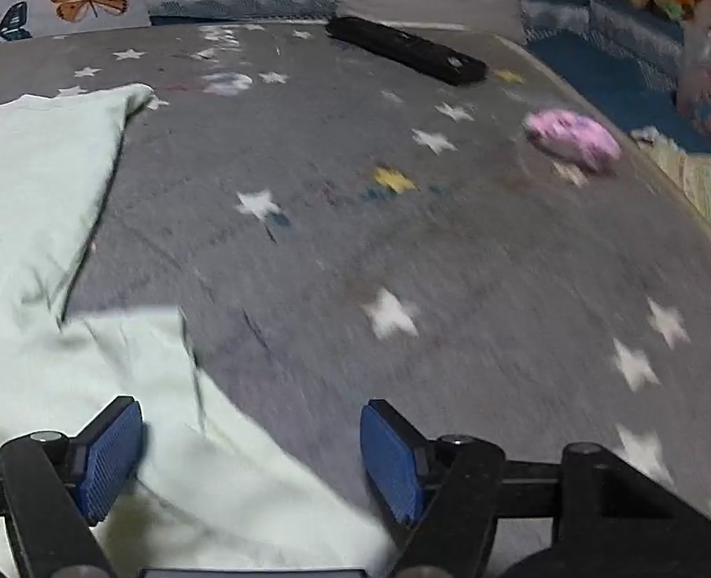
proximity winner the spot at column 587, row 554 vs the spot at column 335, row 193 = the spot at column 587, row 554
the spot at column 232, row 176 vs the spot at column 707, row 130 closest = the spot at column 232, row 176
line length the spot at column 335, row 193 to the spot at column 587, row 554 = 24.8 centimetres
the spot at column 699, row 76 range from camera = 118.6 centimetres
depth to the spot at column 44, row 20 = 129.8 centimetres
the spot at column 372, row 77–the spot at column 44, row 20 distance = 132.8 centimetres
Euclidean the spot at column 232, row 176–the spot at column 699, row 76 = 135.5 centimetres
